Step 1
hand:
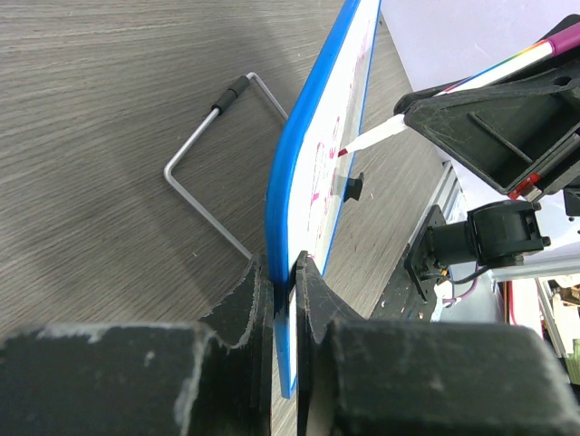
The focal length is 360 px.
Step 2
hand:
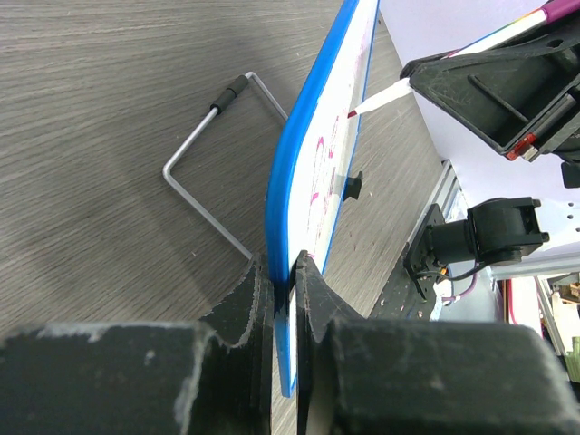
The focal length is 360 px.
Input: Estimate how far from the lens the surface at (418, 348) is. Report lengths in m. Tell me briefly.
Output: Approximately 0.032 m.
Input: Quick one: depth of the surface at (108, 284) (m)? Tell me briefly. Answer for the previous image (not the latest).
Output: 0.201 m.
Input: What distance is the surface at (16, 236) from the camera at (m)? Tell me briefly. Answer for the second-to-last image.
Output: Somewhere near 0.174 m.
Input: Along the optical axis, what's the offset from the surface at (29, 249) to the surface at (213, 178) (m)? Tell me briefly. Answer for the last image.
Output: It's 0.101 m farther away.
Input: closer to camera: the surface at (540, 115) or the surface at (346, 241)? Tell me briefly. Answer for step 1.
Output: The surface at (540, 115) is the nearer one.
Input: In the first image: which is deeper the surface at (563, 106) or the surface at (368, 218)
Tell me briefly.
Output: Probably the surface at (368, 218).
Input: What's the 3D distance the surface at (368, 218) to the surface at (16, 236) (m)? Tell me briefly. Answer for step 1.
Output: Straight line: 0.364 m.
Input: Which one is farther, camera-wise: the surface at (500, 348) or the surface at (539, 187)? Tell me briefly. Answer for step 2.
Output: The more distant is the surface at (539, 187).
